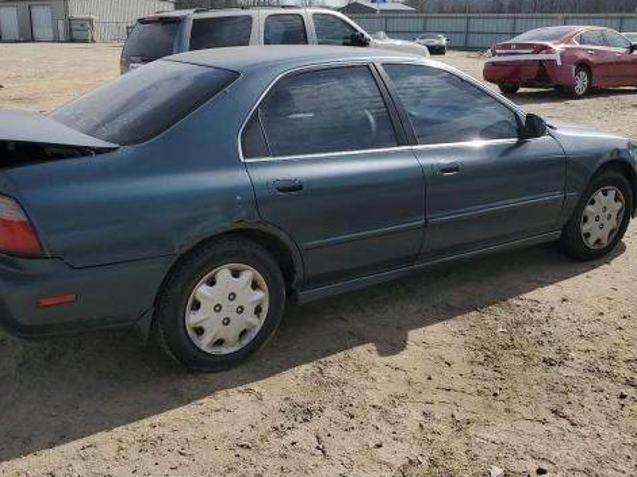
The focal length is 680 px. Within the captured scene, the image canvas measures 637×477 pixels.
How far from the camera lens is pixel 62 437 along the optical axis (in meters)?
2.96

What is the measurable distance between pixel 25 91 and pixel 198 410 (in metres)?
16.7

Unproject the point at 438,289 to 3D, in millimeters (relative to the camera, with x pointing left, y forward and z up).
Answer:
(-796, 4607, -338)

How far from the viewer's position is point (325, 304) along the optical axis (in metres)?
4.37

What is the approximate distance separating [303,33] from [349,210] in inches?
244

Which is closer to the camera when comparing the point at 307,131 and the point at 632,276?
the point at 307,131

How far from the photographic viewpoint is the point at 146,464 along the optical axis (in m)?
2.81

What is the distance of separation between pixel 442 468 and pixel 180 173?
171cm

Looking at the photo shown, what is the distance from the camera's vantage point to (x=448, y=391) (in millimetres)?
3424

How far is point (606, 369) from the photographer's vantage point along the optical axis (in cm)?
366

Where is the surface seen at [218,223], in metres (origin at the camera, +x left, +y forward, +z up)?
(0.47, 3.20, 0.07)

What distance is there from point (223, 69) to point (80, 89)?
15491 millimetres

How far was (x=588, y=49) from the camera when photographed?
14358 millimetres

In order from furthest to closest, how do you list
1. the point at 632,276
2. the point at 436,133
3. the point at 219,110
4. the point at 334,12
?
the point at 334,12 > the point at 632,276 > the point at 436,133 > the point at 219,110

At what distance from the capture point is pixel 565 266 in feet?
16.6

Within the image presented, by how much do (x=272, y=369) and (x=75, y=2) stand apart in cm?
7333

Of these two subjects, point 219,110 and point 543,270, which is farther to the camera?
point 543,270

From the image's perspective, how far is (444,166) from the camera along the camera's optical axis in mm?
4049

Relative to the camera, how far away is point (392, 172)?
3.84 metres

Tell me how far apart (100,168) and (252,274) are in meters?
0.92

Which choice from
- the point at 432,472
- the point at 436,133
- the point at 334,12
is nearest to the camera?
the point at 432,472

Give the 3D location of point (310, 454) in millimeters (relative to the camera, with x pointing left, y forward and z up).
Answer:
(36, 2907, -905)
